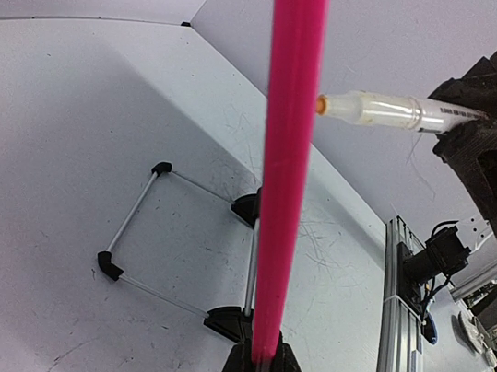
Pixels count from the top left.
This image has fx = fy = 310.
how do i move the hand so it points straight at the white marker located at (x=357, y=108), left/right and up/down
2.1 centimetres right; 7.6 centimetres up
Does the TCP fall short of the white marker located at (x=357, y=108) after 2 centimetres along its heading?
no
